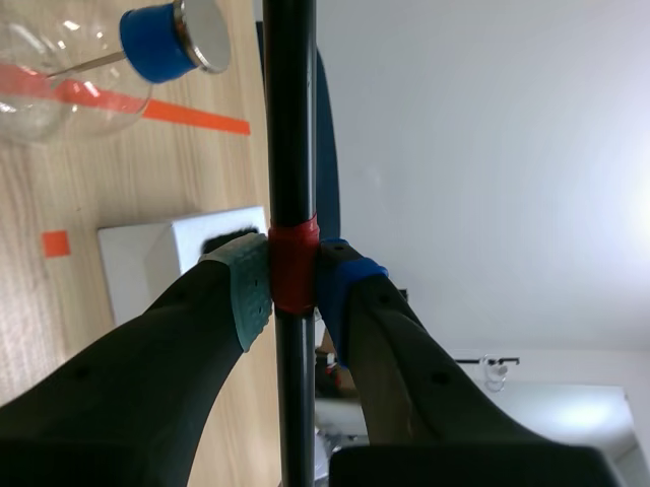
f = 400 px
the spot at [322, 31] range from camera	129 centimetres
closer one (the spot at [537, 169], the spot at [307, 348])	the spot at [307, 348]
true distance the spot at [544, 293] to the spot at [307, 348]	197 centimetres
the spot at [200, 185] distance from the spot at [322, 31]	104 centimetres
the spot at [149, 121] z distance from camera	39 centimetres
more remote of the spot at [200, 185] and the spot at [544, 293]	the spot at [544, 293]
